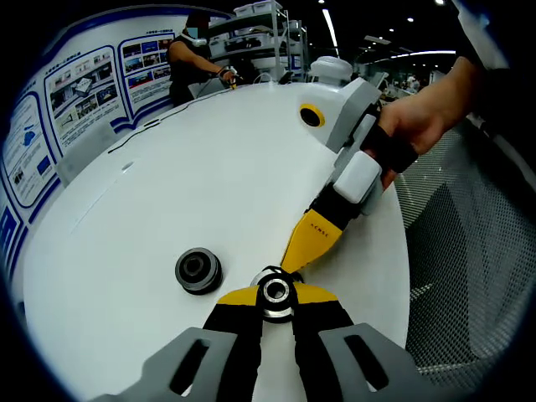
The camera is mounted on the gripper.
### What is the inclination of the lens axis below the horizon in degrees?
approx. 43 degrees

